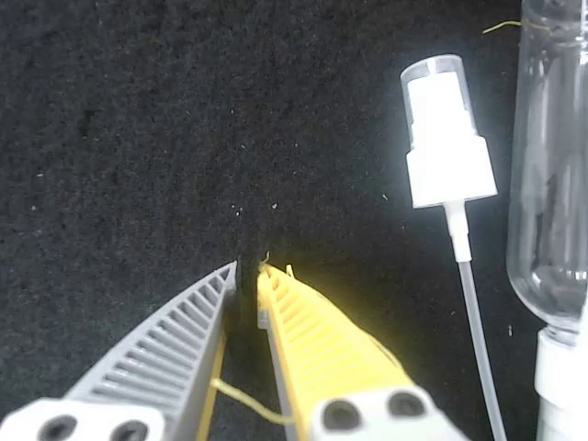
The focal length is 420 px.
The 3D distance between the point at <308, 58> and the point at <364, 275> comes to 7.1 centimetres.
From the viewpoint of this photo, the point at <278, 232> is 13.0 centimetres away.
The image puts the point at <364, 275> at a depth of 13.1 centimetres.
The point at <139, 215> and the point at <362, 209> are 6.9 centimetres apart.
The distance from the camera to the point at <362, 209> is 13.2 centimetres.
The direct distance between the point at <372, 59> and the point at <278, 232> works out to 6.3 centimetres.
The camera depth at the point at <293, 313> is 10.4 centimetres.
